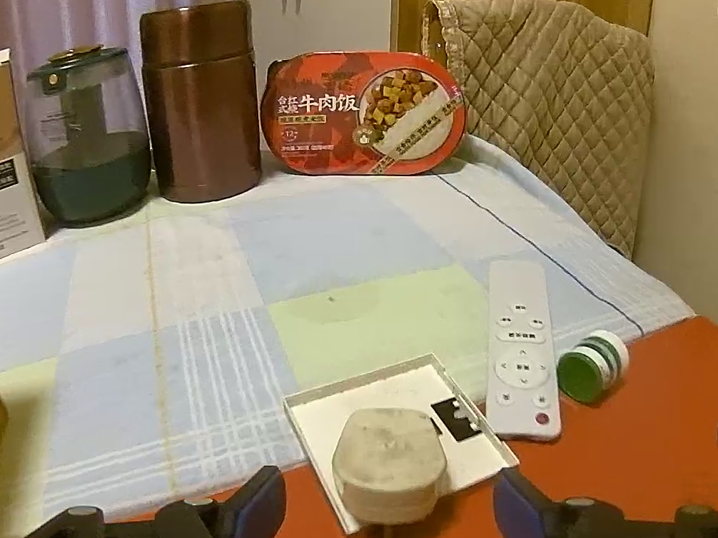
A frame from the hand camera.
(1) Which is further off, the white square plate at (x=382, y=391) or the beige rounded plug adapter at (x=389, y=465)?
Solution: The white square plate, by depth.
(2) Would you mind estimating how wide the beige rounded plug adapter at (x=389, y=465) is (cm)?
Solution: About 4.4 cm.
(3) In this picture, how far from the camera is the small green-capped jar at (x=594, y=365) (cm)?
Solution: That's 26.9 cm.
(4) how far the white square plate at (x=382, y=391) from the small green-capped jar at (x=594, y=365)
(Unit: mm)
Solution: Close to 114 mm.
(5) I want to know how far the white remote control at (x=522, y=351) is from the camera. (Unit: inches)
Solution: The white remote control at (x=522, y=351) sits about 11.6 in away.
